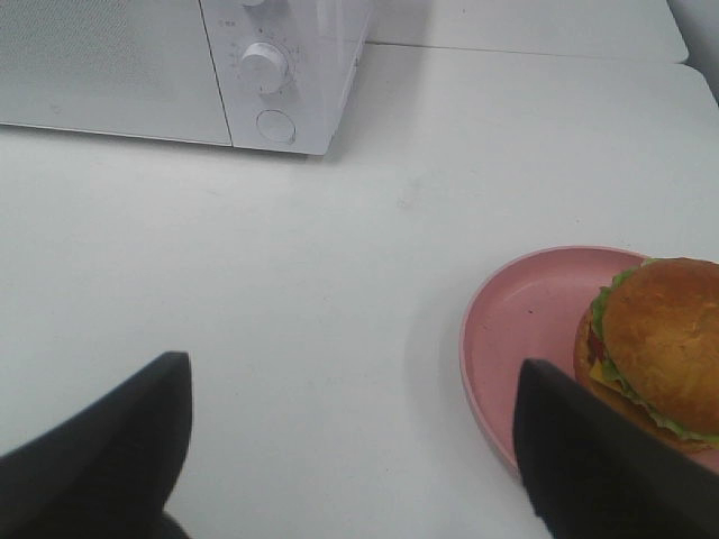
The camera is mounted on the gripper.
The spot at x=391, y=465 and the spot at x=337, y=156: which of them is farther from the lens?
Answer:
the spot at x=337, y=156
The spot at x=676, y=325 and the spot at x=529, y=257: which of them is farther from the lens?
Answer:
the spot at x=529, y=257
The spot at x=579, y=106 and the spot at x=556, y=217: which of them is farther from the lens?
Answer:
the spot at x=579, y=106
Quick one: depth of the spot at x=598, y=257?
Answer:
~17.1in
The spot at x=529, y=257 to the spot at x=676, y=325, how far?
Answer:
~5.5in
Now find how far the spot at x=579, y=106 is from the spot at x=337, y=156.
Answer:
~10.5in
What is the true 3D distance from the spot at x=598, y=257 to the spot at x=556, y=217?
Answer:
~2.6in
